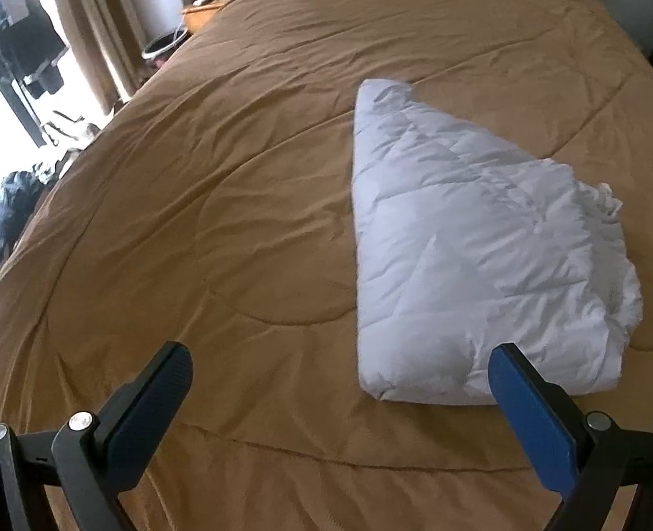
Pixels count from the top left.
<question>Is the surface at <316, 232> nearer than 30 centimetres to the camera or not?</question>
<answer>no</answer>
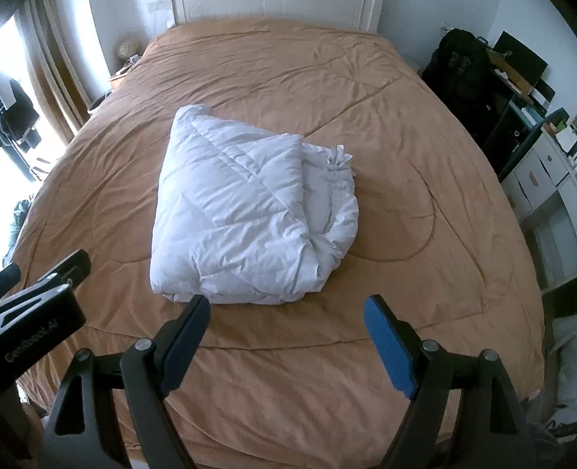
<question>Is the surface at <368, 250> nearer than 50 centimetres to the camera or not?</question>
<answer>yes</answer>
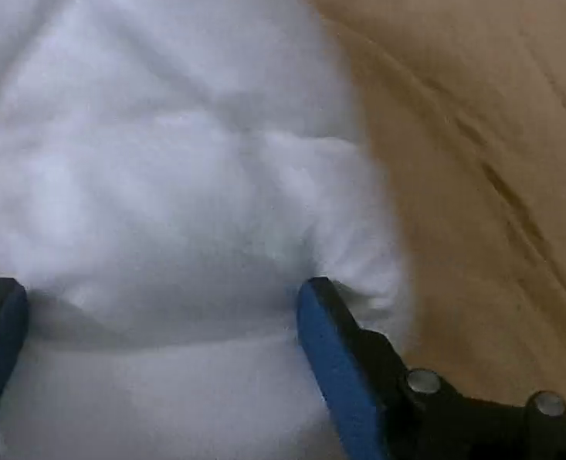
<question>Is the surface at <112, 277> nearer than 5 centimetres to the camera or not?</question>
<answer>no</answer>
